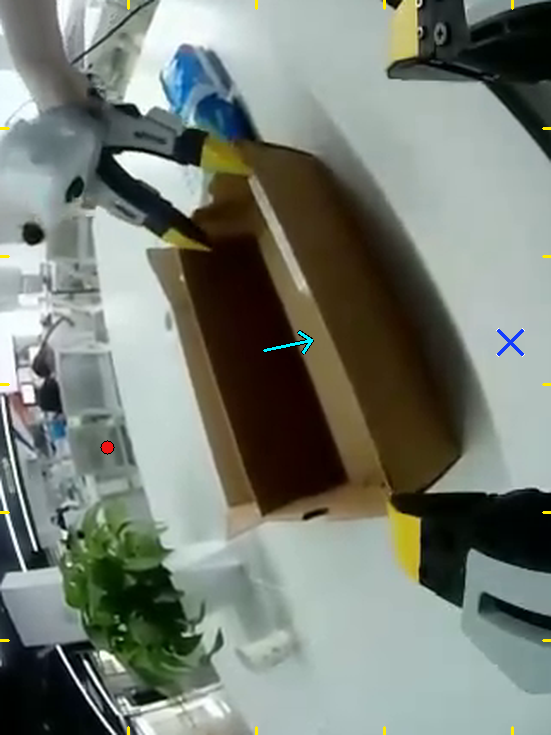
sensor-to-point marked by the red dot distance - 294.2 cm.
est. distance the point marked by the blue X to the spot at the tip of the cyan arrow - 19.4 cm.
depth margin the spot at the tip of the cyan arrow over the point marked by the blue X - 15.2 cm.
